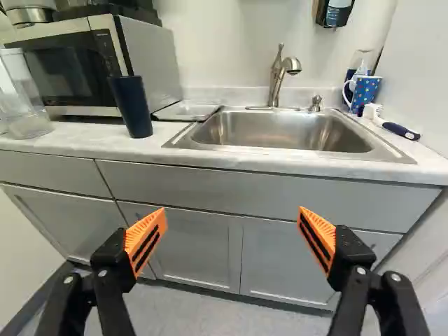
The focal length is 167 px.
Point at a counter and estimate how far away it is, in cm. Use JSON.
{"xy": [78, 142], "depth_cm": 49.9}
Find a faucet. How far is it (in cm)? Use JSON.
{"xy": [278, 78], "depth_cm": 69.1}
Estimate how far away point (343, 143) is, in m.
0.598
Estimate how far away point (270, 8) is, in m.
0.696
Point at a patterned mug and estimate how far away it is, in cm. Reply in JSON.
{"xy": [365, 92], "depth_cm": 65.3}
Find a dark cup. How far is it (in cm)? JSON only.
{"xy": [132, 106], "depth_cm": 46.5}
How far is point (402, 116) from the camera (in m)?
0.528
